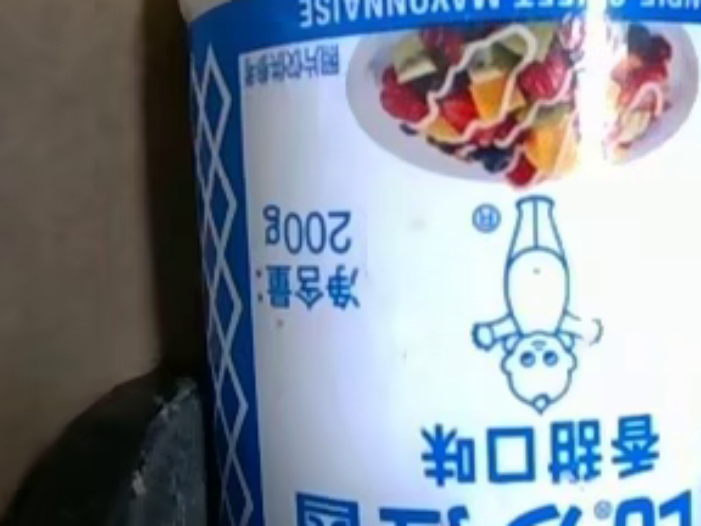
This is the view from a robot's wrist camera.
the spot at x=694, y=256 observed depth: 78 mm
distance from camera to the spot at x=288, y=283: 81 mm
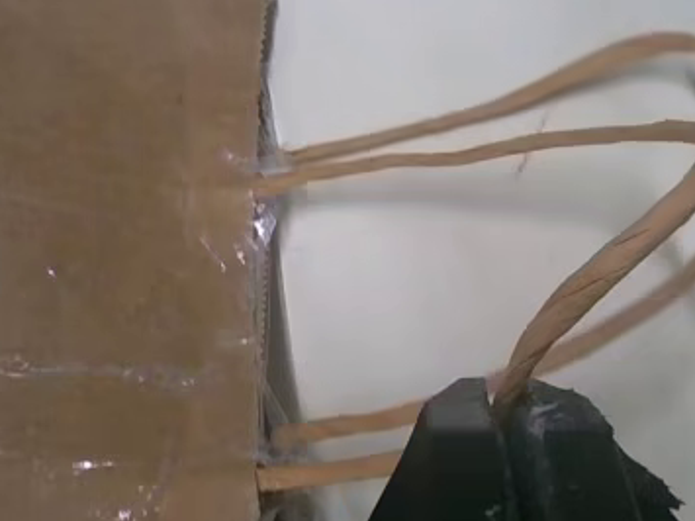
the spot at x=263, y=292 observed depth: 132 mm
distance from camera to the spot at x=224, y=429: 115 mm
